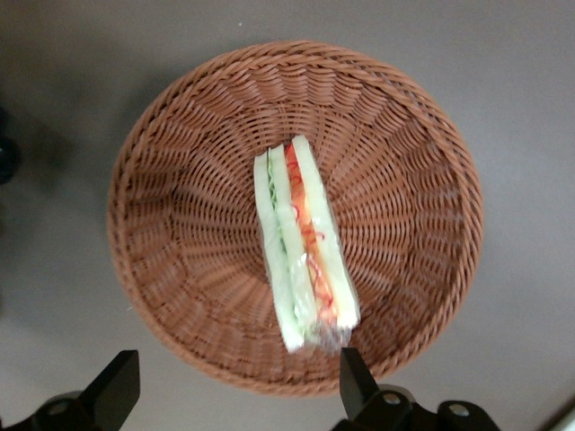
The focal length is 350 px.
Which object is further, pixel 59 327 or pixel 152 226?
pixel 59 327

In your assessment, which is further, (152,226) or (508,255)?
(508,255)

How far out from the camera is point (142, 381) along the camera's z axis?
1.201ft

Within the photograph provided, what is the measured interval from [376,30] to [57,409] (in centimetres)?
30.8

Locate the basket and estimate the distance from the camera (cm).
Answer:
[180,135], 27.2 cm

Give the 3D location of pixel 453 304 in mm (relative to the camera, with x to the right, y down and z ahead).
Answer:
(134, 69, 284)

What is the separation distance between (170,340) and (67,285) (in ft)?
0.433

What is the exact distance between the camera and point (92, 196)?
12.58 inches

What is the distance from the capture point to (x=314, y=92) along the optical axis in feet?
0.883

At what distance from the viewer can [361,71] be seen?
23.9cm

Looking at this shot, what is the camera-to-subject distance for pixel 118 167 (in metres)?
0.260

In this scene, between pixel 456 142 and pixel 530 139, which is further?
pixel 530 139

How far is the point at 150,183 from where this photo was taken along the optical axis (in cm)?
27.8

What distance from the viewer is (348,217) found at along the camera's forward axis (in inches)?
12.23

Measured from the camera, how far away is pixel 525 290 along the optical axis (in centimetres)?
33.6

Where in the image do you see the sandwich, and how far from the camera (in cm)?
(304, 243), 23.8 cm

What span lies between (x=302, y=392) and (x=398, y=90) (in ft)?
0.857

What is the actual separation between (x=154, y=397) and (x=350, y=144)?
334mm

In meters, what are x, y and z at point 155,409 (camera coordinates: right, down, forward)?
(-0.147, 0.206, 0.378)
